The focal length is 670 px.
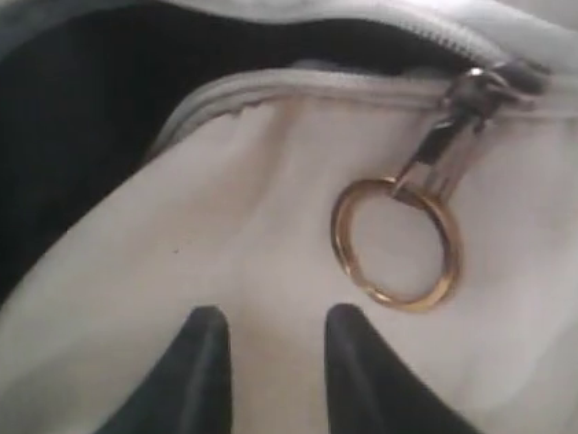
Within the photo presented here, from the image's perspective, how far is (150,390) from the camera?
9.0 cm

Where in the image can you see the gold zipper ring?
(341, 236)

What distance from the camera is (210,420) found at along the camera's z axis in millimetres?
96

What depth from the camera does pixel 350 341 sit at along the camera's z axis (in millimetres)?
103

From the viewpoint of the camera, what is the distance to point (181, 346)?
102 mm

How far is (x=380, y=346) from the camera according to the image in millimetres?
101

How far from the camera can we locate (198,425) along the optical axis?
0.086 m

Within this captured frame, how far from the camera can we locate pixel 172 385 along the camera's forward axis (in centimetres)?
9.1

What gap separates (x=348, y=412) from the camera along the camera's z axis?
9.6 centimetres
